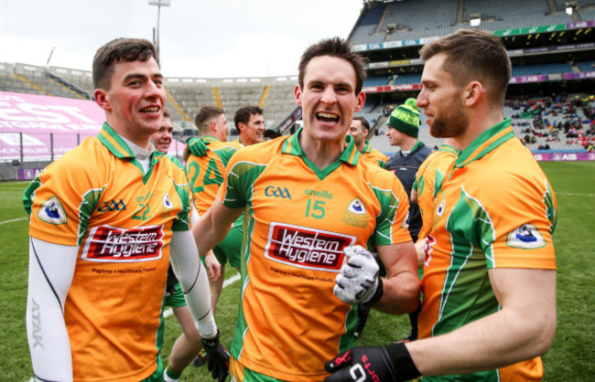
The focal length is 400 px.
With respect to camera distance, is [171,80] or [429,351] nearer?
[429,351]

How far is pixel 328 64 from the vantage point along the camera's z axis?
2.01m

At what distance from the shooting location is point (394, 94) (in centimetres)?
4175

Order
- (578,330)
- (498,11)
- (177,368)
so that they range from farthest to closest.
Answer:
(498,11) > (578,330) > (177,368)

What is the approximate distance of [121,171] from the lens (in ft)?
6.40

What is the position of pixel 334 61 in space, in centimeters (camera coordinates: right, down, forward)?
(19, -66, 202)

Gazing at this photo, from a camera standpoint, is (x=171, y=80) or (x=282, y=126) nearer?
(x=282, y=126)

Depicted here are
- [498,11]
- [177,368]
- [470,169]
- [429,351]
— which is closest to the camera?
[429,351]

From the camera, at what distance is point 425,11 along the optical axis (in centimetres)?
4347

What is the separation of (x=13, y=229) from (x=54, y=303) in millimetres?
8760

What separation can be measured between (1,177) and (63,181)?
18.9 meters

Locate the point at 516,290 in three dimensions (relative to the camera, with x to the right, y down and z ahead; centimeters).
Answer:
(71, 32, 130)

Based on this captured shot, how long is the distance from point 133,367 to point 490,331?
162cm

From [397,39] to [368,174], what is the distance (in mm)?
42702

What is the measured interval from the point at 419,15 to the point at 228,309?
45.8 metres

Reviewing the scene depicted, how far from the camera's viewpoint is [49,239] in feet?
5.37

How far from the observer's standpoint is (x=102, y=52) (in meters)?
2.00

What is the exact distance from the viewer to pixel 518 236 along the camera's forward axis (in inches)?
53.1

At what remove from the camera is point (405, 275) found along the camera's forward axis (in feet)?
6.28

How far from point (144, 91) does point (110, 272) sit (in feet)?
2.99

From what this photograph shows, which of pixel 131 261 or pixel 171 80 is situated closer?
pixel 131 261

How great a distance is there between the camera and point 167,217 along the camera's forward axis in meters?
2.08

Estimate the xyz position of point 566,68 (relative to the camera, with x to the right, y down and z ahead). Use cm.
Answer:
(2391, -1096, 3550)
